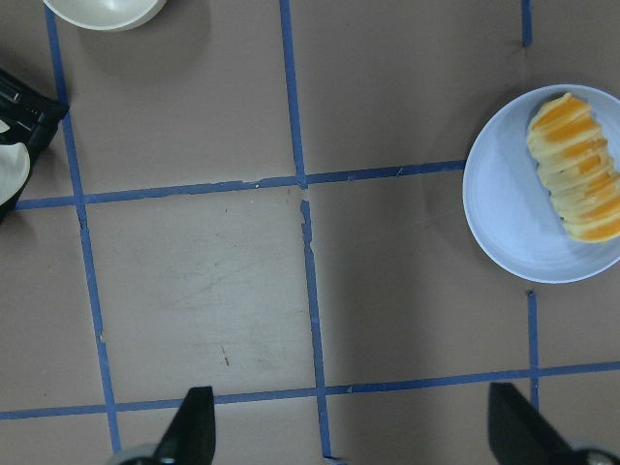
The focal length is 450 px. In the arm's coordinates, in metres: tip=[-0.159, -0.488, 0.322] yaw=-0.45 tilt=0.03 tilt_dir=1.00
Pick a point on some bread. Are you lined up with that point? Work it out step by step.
Bread: at (577, 168)
Going straight down, the gripper lands at: (325, 261)
Gap right in the image ≈ 0.241 m
Gap up in the image ≈ 0.093 m
Image right, in the arm's axes = (cos(yaw), sin(yaw)) = (cos(-0.45), sin(-0.45)) = (0.900, -0.435)
Image up, in the arm's axes = (-sin(yaw), cos(yaw)) = (0.435, 0.900)
Move = gap right · image right + gap up · image up = 0.241 · (0.900, -0.435) + 0.093 · (0.435, 0.900) = (0.257, -0.021) m
Goal = tip + move = (-0.159, -0.488) + (0.257, -0.021) = (0.098, -0.509) m
Distance to move = √(0.257² + (-0.021)²) = 0.258 m
Lined up (within 0.02 m)? 0.258 ≥ 0.02, so no
